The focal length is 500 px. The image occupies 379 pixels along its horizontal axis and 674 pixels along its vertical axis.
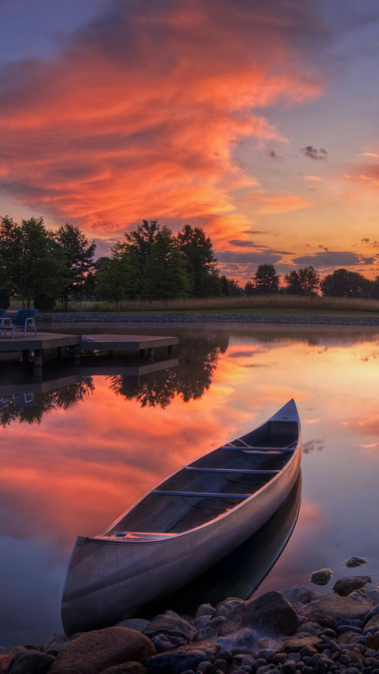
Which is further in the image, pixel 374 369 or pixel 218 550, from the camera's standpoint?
pixel 374 369

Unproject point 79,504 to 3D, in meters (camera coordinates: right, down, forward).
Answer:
(-0.96, 1.45, 4.36)

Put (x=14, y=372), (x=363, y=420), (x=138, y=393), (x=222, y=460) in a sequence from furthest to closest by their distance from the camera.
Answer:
1. (x=14, y=372)
2. (x=138, y=393)
3. (x=363, y=420)
4. (x=222, y=460)

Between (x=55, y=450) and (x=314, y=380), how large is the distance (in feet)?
21.7

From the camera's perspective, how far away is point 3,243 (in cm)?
3606

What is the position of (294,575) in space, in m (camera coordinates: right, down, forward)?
(0.71, 1.61, 3.38)

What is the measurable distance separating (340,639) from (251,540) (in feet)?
4.53

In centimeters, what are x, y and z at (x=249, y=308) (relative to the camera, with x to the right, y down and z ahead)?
(457, -221, 3856)

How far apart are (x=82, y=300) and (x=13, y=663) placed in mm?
53322

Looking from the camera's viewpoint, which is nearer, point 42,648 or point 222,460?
point 42,648

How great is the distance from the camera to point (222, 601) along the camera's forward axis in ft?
10.4

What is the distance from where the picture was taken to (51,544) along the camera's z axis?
3674 mm

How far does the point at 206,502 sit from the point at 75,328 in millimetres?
22414

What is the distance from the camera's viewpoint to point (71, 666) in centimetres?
226

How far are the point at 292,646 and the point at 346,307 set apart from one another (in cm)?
3729

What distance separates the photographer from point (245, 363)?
13500 mm

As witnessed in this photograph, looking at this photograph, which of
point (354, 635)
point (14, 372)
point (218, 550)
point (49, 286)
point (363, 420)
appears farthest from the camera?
point (49, 286)

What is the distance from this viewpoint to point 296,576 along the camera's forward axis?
11.0ft

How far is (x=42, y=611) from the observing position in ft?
9.72

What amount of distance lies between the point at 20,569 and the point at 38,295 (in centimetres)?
3712

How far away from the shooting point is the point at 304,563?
139 inches

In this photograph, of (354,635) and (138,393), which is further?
(138,393)

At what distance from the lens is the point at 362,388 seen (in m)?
10.2
